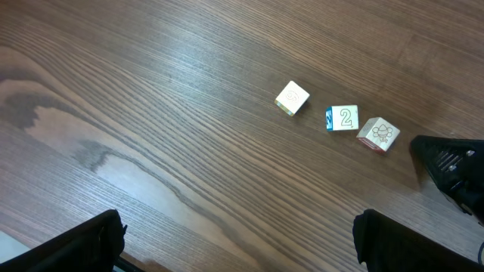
To push the plain cube @ [293, 97] closer to the picture cube @ [379, 133], which way in the camera image should the gripper shove it, left or right? Right.
Which would be the incorrect pick if the instruction was 'take the one on the left in this view', the picture cube @ [379, 133] or the plain cube @ [293, 97]? The picture cube.
